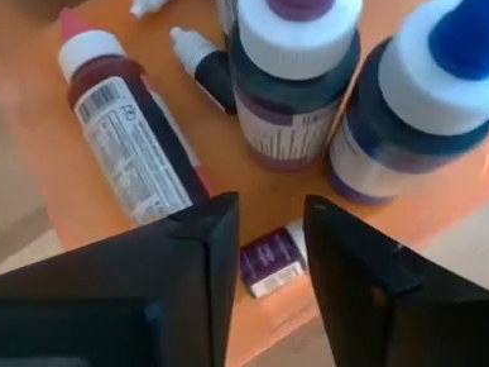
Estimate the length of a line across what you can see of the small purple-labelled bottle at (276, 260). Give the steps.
Actual span ≈ 1.9 cm
Opposite edges: (264, 235), (288, 283)
Apparent span = √((288 - 264)² + (283 - 235)²) = 54 px
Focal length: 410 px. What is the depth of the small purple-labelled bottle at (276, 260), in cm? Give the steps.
Distance from the camera = focal length · actual span / apparent span = 410 · 1.9 / 54 = 14.4 cm
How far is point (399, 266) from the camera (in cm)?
6.7
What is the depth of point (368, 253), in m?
0.071
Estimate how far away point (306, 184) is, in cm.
17.1
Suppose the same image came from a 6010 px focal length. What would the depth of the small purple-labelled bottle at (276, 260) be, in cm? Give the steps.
Distance from the camera = focal length · actual span / apparent span = 6010 · 1.9 / 54 = 211.5 cm
